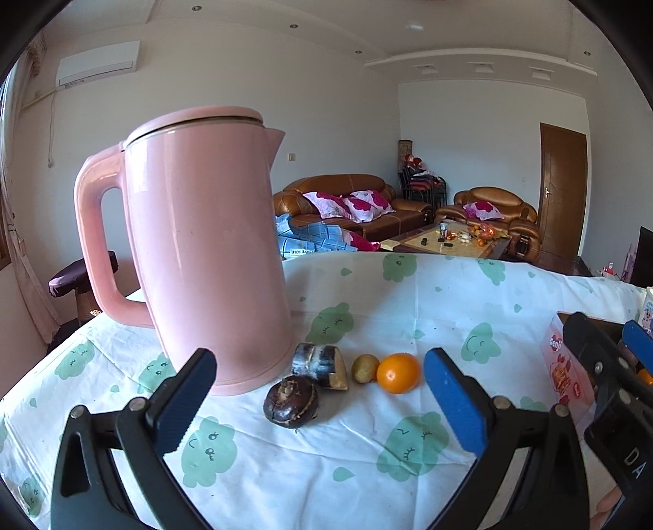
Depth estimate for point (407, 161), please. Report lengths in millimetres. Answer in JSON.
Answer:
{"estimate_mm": 3746}
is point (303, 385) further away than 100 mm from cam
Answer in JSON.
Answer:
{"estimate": true}
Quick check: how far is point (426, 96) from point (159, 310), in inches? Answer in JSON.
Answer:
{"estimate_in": 196.2}
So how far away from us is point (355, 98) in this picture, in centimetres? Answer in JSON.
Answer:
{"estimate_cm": 298.5}
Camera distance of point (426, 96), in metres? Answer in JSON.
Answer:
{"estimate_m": 3.286}
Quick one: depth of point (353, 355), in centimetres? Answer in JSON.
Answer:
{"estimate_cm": 24.0}
